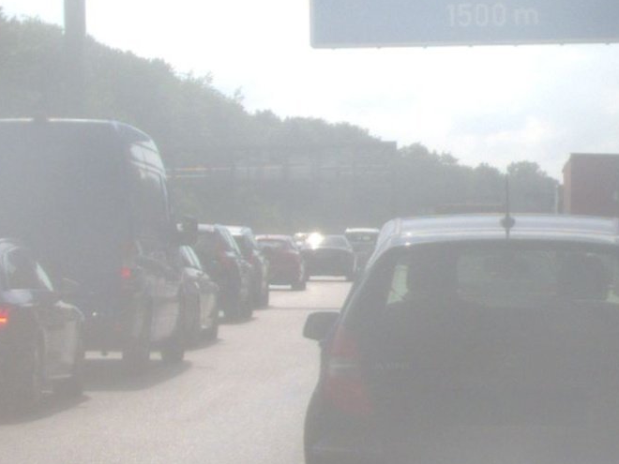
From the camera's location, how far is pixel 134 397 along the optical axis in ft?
94.6

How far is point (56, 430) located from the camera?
2563 cm

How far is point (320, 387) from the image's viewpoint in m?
13.3

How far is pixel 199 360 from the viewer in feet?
108

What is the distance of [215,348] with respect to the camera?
123 ft

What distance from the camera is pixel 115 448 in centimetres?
2249

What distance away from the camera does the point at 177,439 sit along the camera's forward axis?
2360cm

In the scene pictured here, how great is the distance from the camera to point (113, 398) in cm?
2885

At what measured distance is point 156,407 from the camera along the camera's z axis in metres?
27.5
